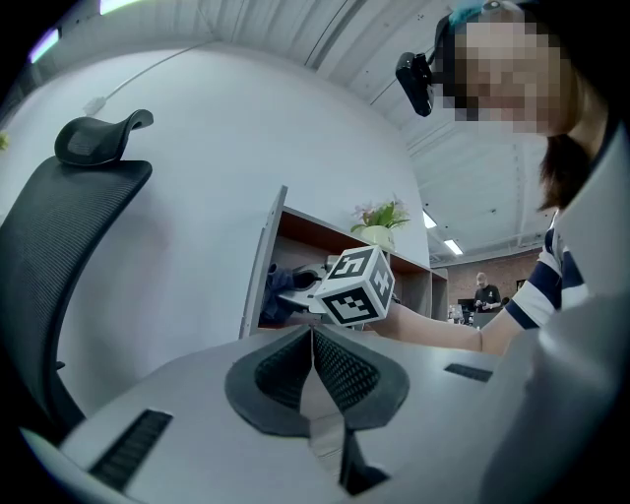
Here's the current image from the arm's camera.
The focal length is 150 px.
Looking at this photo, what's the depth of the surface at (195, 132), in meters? Estimated at 0.34 meters.
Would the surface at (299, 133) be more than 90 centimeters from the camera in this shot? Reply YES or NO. NO.
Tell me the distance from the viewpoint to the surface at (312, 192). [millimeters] It's roughly 495 millimeters from the lens.
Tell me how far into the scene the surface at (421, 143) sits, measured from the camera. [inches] The camera is 56 inches from the surface at (421, 143).
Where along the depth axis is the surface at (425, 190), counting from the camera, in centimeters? It's about 207 centimeters away.
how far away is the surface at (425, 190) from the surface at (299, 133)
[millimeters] About 2522 millimeters apart.
